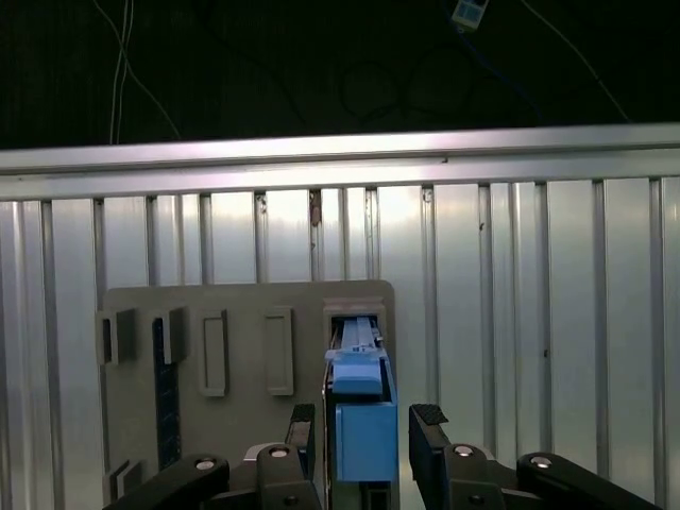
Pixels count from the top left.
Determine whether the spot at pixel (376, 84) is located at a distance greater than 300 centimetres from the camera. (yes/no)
no
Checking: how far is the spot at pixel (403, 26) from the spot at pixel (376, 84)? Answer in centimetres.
approximately 17.1 centimetres
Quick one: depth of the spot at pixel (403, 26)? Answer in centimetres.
approximately 112.0 centimetres
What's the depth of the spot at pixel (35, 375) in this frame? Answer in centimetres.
approximately 31.2 centimetres
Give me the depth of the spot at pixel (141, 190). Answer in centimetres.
approximately 30.6 centimetres
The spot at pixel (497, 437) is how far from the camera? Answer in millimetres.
approximately 301 millimetres
